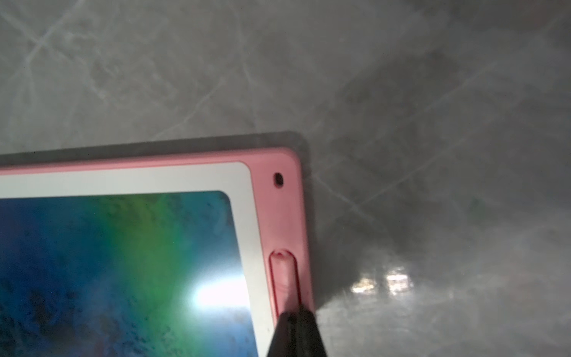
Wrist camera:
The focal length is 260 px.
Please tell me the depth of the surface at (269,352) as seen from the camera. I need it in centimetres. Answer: 7.5 centimetres.
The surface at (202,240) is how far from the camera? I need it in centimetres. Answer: 8.4 centimetres.
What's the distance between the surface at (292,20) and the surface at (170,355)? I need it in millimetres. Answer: 121 millimetres.
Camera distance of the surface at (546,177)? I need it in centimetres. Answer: 6.8 centimetres.
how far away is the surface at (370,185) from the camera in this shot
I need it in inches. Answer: 2.9 inches.
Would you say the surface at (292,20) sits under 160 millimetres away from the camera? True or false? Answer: True.
